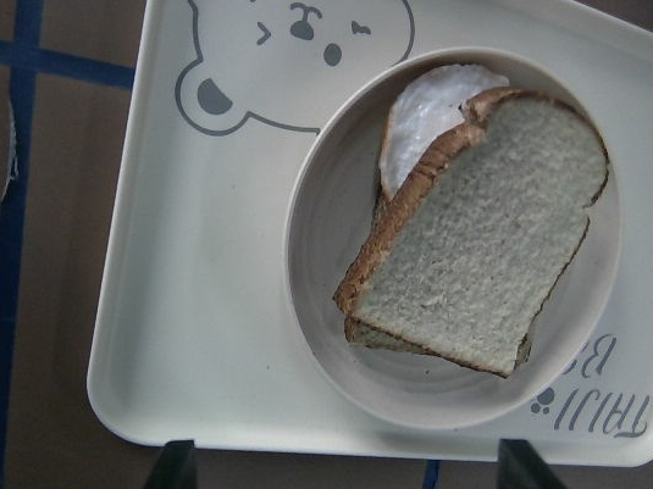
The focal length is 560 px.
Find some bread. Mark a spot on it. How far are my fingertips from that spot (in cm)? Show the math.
Where the fingertips would meet: at (342, 459), depth ~ 16.0 cm
Bread: at (450, 278), depth ~ 25.9 cm
Forward = object depth - fingertip depth = 25.9 - 16.0 = 9.9 cm
Right of the fingertips ~ 5.7 cm
Down from the fingertips ~ -4.7 cm
Total distance = sqrt(forward**2 + right**2 + down**2) = sqrt(9.9**2 + 5.7**2 + (-4.7)**2) = 12.4 cm
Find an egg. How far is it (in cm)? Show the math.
Pixel: (426, 109)
Edges: (378, 162), (478, 65)
Size in the image = sqrt((478 - 378)**2 + (162 - 65)**2) = 139 px
Actual size ~ 6.4 cm
Distance = focal length * actual size / size in the image = 560 * 6.4 / 139 = 25.8 cm
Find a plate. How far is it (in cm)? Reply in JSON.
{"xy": [408, 389], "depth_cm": 32.4}
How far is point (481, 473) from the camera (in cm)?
35.1
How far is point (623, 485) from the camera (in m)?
0.40
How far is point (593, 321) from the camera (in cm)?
32.7
